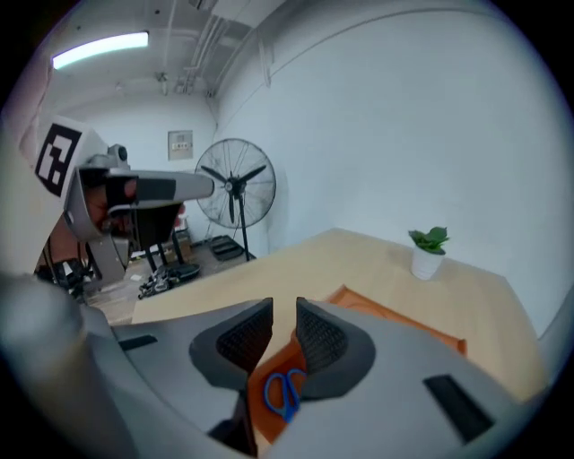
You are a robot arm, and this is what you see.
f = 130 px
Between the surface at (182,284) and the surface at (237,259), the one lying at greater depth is the surface at (237,259).
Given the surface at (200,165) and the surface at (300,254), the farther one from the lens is the surface at (200,165).
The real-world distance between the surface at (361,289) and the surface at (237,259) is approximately 177.9 cm.
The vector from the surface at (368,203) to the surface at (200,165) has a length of 124.0 cm.
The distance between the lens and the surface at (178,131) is 157.7 cm.
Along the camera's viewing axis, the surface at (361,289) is 31.2 cm out.
